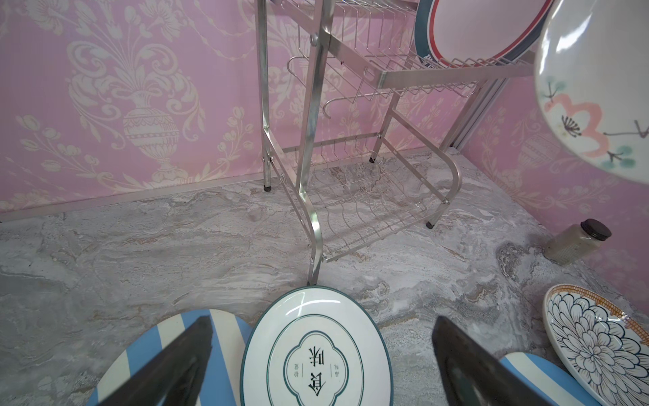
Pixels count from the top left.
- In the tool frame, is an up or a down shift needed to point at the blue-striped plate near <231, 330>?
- The gripper should go down.
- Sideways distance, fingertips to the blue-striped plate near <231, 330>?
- 127 mm to the left.
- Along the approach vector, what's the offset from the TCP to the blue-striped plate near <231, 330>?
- About 153 mm, forward only.
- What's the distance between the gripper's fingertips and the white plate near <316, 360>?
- 281 mm from the fingertips.
